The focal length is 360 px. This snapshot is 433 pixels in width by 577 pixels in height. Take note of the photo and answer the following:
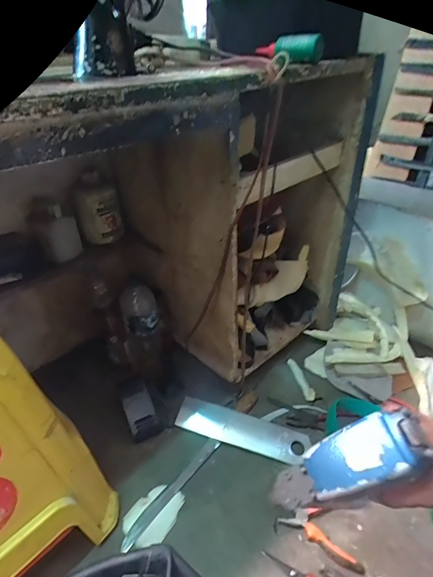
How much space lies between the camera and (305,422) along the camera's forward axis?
856mm

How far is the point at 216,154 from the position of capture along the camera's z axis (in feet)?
1.902

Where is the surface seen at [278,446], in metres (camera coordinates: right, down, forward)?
(0.138, 0.351, 0.798)

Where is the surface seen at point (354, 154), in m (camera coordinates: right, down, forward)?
(0.292, -0.285, 0.763)

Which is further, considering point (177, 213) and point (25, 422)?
point (177, 213)

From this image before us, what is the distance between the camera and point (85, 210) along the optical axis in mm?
796

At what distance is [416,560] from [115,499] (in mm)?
564

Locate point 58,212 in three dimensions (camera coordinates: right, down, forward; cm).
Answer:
(-32.7, -15.8, 74.2)

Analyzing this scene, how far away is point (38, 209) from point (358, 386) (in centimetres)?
88.9

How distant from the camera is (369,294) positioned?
45.12 inches

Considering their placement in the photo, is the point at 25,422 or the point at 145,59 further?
the point at 145,59

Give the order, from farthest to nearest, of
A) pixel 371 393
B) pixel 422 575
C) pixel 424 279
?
pixel 424 279 → pixel 371 393 → pixel 422 575

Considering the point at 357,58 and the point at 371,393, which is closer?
the point at 357,58

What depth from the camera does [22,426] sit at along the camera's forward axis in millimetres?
482

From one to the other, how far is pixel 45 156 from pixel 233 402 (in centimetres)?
69.1

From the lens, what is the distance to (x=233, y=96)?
1.675 feet

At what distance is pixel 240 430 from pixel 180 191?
53.9 cm

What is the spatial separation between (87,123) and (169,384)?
2.258ft

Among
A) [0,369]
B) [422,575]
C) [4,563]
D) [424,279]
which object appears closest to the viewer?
[0,369]

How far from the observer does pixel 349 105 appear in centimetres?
65.4

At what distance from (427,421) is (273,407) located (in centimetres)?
59.0

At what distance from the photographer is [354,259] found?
1.101 m

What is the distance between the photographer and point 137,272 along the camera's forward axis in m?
0.977
